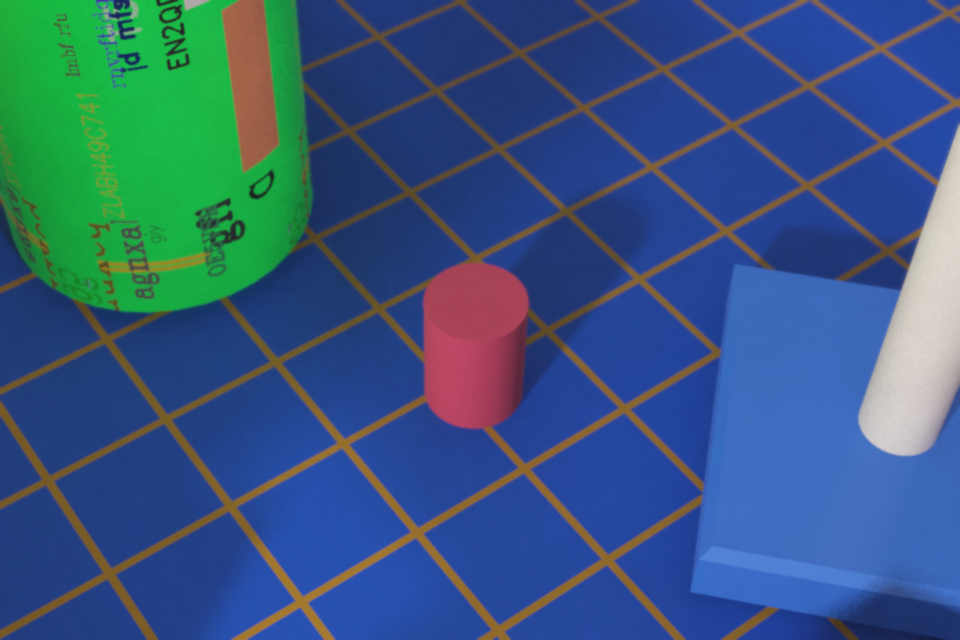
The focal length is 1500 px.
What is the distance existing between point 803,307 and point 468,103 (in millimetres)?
105

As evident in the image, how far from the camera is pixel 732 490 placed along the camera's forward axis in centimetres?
27.3

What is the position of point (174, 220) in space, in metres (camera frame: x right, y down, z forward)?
(-0.060, -0.019, 0.292)

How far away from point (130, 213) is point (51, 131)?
23 mm

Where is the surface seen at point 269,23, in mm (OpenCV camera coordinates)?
(-39, -55, 278)

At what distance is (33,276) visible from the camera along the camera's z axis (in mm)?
324

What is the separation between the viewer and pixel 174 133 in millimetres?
276

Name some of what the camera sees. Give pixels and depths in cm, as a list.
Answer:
- cylinder (474, 344): 28.0 cm

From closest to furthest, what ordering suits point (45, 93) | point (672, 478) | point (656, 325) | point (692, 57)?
point (45, 93) → point (672, 478) → point (656, 325) → point (692, 57)

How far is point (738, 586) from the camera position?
270 mm

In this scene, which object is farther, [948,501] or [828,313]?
[828,313]

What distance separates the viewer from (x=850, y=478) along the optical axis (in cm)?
27.6

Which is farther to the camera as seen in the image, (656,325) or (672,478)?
(656,325)

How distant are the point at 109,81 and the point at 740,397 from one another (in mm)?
131

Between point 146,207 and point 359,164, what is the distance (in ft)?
0.24

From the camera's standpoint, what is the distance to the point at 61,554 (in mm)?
279

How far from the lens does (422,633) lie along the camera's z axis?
0.884ft

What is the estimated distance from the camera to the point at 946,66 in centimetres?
37.8
